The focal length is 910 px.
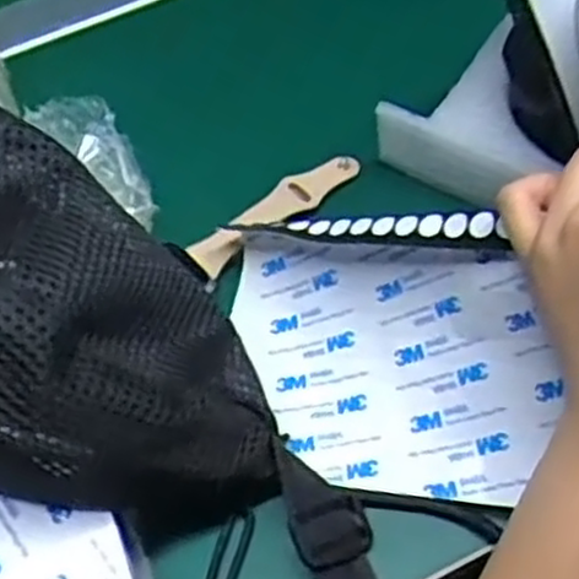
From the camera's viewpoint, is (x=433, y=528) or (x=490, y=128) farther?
(x=490, y=128)

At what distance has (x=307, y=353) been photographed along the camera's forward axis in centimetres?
37.8

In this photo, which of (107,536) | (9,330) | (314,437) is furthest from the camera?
(314,437)

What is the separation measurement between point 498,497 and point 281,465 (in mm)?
80

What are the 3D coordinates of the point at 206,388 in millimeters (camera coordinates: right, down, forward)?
(-27, 32, 302)

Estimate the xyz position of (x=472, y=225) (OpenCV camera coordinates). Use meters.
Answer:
(0.065, -0.023, 0.322)

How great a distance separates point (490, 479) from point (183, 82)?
38.4 cm

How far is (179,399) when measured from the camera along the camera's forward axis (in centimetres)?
28.9

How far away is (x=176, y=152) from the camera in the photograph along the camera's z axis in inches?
26.99

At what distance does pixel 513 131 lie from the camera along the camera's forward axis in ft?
1.263

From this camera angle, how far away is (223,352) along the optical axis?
326mm

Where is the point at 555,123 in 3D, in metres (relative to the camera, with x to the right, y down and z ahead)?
(0.109, -0.069, 0.370)

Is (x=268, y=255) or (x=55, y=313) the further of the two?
(x=268, y=255)

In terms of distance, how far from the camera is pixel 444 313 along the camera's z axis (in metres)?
0.346

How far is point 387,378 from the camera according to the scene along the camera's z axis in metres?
0.358

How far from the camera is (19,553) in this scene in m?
0.313

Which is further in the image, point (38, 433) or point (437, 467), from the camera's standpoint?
point (437, 467)

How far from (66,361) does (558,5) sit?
0.209 metres

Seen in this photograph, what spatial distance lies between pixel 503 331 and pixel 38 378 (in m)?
0.163

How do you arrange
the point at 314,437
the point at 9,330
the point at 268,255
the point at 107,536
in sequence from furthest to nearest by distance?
the point at 268,255
the point at 314,437
the point at 107,536
the point at 9,330

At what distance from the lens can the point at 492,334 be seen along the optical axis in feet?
1.093

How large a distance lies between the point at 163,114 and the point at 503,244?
38.2cm
